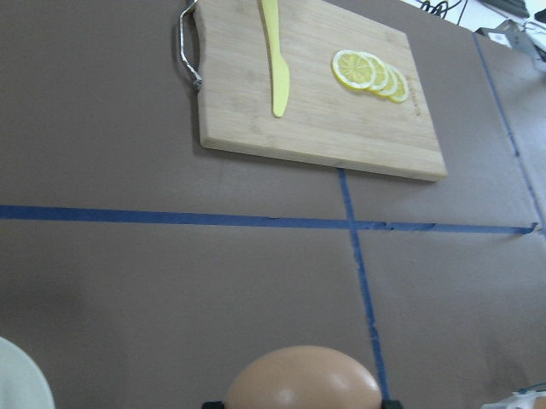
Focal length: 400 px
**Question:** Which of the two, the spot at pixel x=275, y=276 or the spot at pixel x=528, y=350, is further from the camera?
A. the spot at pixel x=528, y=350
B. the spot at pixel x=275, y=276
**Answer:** A

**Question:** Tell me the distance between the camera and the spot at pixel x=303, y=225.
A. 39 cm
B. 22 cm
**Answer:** A

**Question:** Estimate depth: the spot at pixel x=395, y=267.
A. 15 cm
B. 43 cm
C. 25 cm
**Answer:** B

